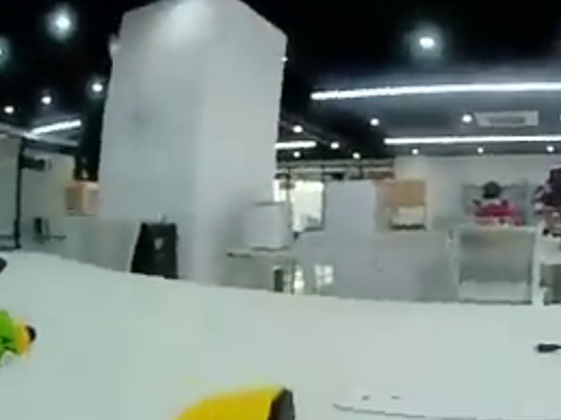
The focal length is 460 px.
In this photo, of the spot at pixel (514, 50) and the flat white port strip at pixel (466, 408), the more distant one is the spot at pixel (514, 50).
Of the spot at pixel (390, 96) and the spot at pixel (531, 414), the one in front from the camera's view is the spot at pixel (531, 414).
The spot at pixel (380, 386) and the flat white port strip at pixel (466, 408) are 0.12 meters apart.
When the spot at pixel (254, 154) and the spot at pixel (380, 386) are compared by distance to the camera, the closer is the spot at pixel (380, 386).
